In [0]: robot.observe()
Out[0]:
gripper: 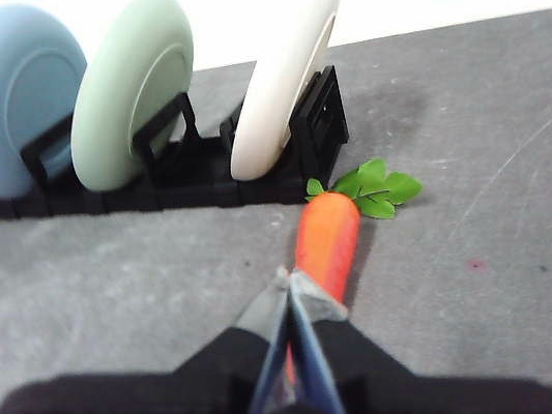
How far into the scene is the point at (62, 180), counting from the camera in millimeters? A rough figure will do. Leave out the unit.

508

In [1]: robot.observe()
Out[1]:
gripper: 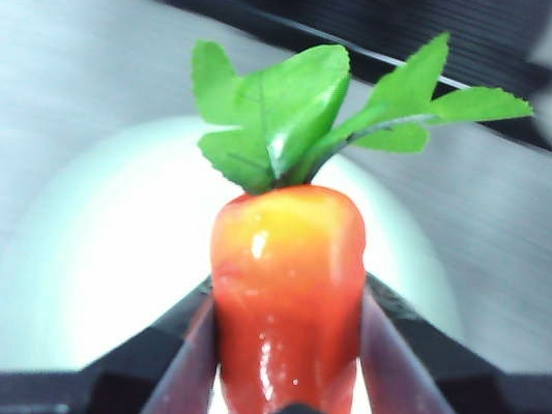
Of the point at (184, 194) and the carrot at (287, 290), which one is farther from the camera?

point at (184, 194)

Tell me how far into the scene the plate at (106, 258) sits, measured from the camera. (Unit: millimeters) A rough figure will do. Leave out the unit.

264

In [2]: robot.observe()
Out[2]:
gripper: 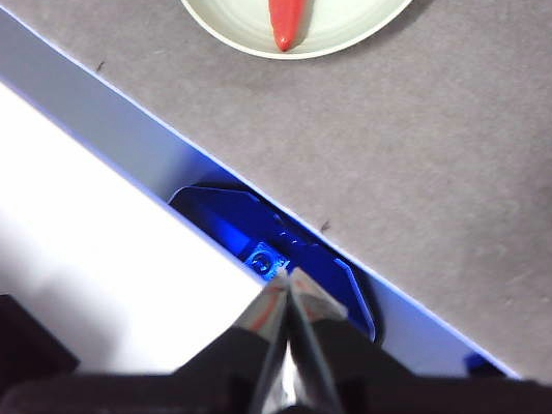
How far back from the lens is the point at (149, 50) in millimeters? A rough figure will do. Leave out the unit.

366

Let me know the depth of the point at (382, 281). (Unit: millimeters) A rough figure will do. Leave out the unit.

317

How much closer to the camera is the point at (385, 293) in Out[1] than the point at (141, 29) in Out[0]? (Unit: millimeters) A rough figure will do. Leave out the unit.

251

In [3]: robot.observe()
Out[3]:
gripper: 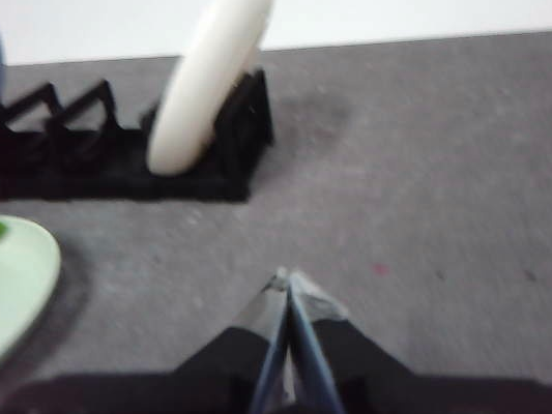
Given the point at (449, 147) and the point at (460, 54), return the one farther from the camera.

point at (460, 54)

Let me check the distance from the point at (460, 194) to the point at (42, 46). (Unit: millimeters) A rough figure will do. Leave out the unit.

769

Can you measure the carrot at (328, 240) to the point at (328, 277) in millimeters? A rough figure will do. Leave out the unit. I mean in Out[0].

28

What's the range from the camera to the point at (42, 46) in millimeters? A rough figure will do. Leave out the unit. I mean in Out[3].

825

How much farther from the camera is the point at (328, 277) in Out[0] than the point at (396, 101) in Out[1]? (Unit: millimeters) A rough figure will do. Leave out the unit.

159

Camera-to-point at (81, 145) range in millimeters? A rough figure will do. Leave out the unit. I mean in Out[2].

375

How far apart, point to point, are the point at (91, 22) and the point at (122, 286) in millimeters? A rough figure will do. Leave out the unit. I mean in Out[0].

644

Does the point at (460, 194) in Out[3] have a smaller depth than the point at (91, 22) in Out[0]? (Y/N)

Y

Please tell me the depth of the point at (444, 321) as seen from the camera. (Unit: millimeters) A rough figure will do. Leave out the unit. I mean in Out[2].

306

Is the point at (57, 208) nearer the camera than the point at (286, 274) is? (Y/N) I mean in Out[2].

N

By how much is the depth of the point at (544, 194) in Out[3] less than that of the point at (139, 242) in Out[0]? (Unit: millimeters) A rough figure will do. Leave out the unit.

73

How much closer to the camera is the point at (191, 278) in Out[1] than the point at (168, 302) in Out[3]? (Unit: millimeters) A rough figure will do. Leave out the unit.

56

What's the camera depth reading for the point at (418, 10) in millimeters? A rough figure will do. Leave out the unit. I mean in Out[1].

253

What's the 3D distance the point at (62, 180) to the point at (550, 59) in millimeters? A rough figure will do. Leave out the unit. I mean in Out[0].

541

